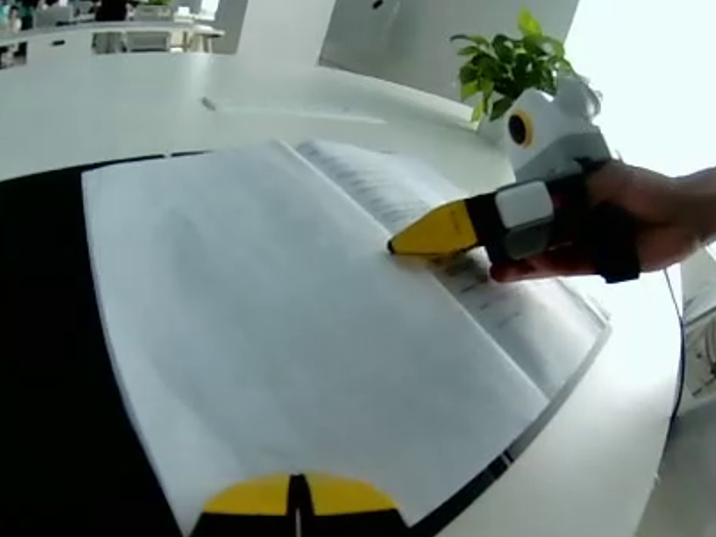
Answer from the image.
What distance is pixel column 410, row 80 from the camera at?
(a) 280.2 centimetres
(b) 408.1 centimetres
(c) 865.9 centimetres
(d) 594.4 centimetres
a
How far is pixel column 335, row 176 to pixel column 365, row 252?
(a) 10.1 centimetres
(b) 23.4 centimetres
(c) 15.4 centimetres
(d) 35.5 centimetres
a
camera to pixel column 208, row 339 distance pls
(a) 43.2 centimetres
(b) 14.7 centimetres
(c) 25.2 centimetres
(d) 8.6 centimetres
b
Check whether the distance from the camera to pixel column 365, row 252 exceeds 42 centimetres.
(a) Yes
(b) No
b
